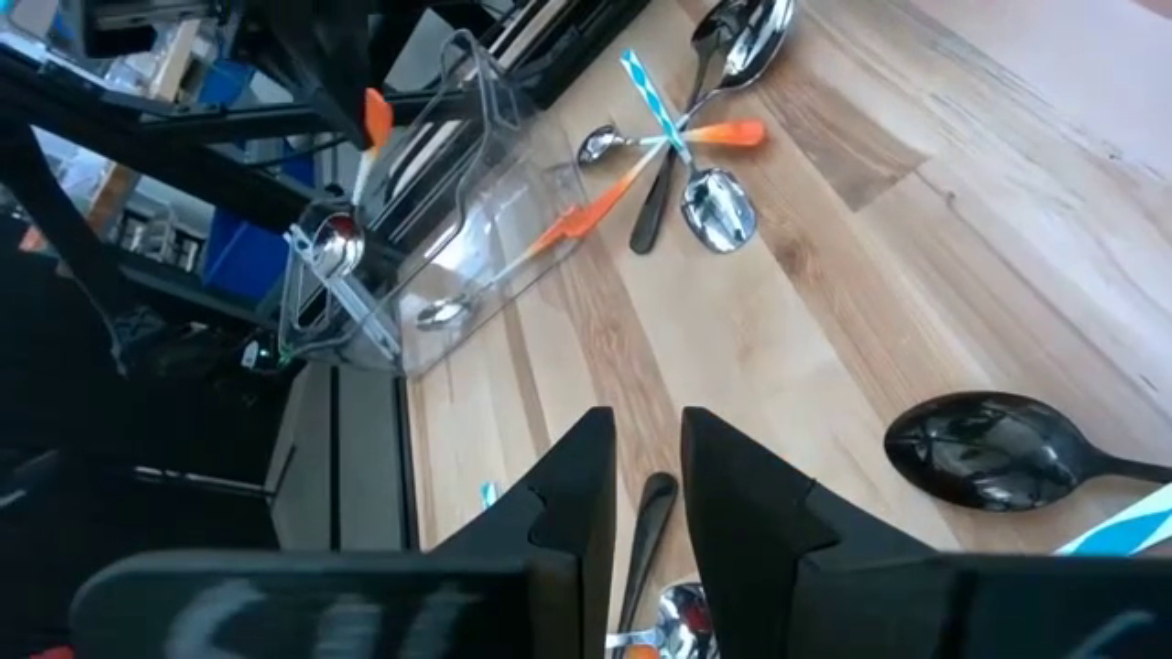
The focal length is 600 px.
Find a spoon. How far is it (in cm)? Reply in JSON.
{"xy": [982, 447], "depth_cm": 20.9}
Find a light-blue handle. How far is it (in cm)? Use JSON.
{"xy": [632, 64], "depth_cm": 40.3}
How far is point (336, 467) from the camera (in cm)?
229.1
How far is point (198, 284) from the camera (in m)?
2.189
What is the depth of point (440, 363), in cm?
50.3
